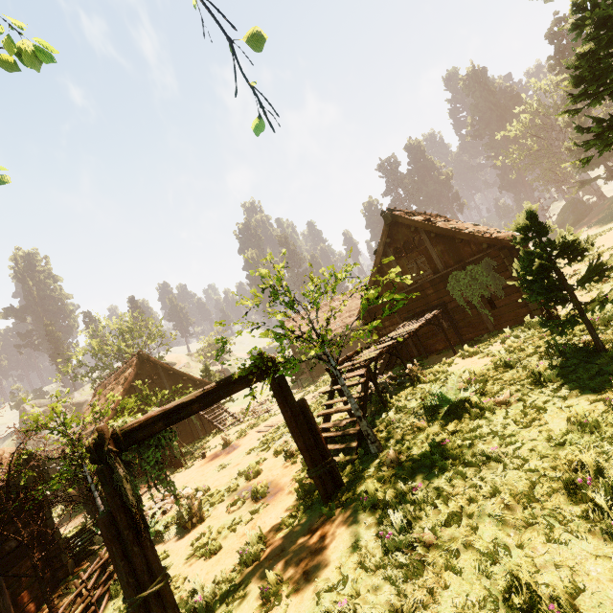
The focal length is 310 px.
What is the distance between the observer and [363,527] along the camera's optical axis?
17.2 feet

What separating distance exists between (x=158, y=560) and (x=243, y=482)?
565 cm

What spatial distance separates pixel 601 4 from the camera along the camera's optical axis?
26.0ft

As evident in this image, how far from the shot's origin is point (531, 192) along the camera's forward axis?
7262 cm

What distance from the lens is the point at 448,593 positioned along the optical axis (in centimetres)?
353

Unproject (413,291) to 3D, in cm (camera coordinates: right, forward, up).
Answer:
(580, 1666, 81)

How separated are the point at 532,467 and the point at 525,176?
89.8 m

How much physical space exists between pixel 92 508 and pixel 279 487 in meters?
8.88

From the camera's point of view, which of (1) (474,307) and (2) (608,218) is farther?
(2) (608,218)

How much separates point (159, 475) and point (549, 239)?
32.3 feet

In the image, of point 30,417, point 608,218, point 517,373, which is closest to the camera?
point 517,373

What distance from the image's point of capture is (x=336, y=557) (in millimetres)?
4871

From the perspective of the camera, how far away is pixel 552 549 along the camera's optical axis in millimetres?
3477

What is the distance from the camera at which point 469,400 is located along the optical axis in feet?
23.2

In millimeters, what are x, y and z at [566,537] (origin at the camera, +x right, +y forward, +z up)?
(2994, 3529, -2664)

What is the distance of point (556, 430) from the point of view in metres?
5.12

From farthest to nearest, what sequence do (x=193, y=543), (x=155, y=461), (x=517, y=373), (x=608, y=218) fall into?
(x=608, y=218)
(x=193, y=543)
(x=517, y=373)
(x=155, y=461)

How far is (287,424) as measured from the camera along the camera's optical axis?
7352 mm

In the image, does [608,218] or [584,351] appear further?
[608,218]

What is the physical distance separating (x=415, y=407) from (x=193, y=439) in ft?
68.9

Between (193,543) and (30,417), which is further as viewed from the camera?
(30,417)

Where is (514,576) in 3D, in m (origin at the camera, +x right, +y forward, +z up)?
(2.19, 3.23, -2.84)

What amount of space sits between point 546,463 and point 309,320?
511cm
